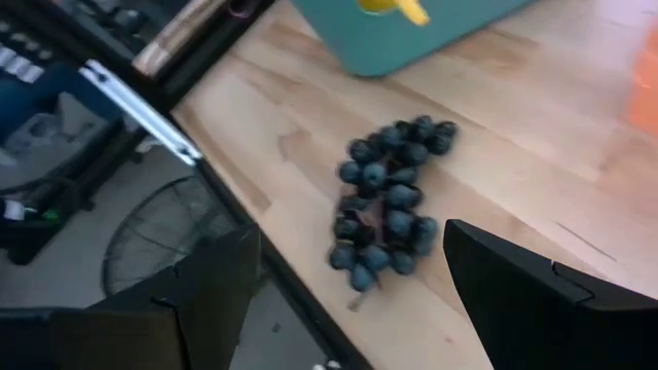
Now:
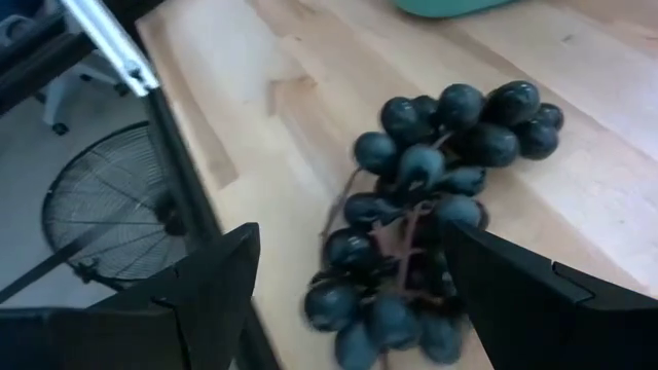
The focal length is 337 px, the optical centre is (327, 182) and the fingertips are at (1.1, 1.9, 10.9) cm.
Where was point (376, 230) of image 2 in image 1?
[358, 214]
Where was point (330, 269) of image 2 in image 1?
[338, 241]
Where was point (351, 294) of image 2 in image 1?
[351, 249]
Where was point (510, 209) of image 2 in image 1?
[438, 188]
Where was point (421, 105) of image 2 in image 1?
[370, 139]
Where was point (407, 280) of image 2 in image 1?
[383, 237]
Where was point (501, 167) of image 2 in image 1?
[423, 164]
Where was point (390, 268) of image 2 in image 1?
[371, 232]
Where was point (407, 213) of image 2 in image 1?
[372, 201]
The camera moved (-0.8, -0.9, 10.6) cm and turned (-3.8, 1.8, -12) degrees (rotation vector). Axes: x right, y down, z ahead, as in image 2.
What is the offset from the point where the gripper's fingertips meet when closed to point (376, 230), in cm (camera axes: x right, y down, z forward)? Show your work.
Same point in image 1: (358, 214)
Lens distortion: small
Corrected for the turn = (358, 214) rotated by (3.8, -1.8, 12) degrees = (342, 196)
Disparity in x = 342 − 376 = -34 px
Pixels from centre = 342 − 327 = 15 px
Depth = (focal length × move right − pixels from centre × move ahead) ÷ disparity = (337 × (-0.8) − 15 × 10.6) ÷ (-34) = (-269.6 − 159) ÷ (-34) = -428.6 ÷ (-34) = 12.6 cm
Right of the camera = (x − centre x) × depth ÷ focal length = (376 − 327) × 12.6 ÷ 337 = 1.8 cm
Down from the camera = (y − centre y) × depth ÷ focal length = (230 − 182) × 12.6 ÷ 337 = 1.8 cm
Offset = (right, down, depth) − fingertips = (1.8, 1.8, 12.6) − (1.1, 1.9, 10.9) = (0.7, -0.1, 1.7) cm
Would closing now pinch that exact spot? no
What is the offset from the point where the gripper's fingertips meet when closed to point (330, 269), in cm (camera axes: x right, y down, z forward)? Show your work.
Same point in image 1: (338, 241)
Lens distortion: small
Corrected for the turn = (338, 241) rotated by (3.8, -1.8, 12) degrees = (317, 218)
Disparity in y = 218 − 269 = -51 px
Pixels from centre = 218 − 182 = 36 px
Depth = (focal length × move down − pixels from centre × move ahead) ÷ disparity = (337 × (-0.9) − 36 × 10.6) ÷ (-51) = (-303.3 − 381.6) ÷ (-51) = -684.9 ÷ (-51) = 13.4 cm
Right of the camera = (x − centre x) × depth ÷ focal length = (330 − 327) × 13.4 ÷ 337 = 0.1 cm
Down from the camera = (y − centre y) × depth ÷ focal length = (269 − 182) × 13.4 ÷ 337 = 3.5 cm
Offset = (right, down, depth) − fingertips = (0.1, 3.5, 13.4) − (1.1, 1.9, 10.9) = (-1.0, 1.6, 2.5) cm
Would closing now pinch that exact spot? no
